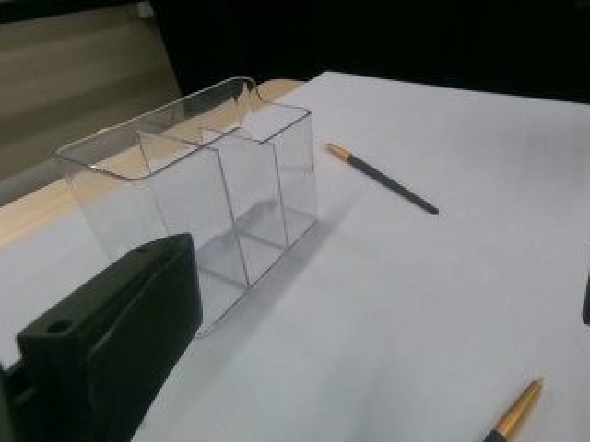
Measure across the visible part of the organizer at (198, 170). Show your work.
Actual size ~ 13.1 cm
Edges: (107, 254), (312, 152)
Size in the image = sqrt((312 - 107)**2 + (254 - 152)**2) = 229 px
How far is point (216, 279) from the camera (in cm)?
21.7
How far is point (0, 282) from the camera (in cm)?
25.6
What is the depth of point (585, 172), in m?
0.353
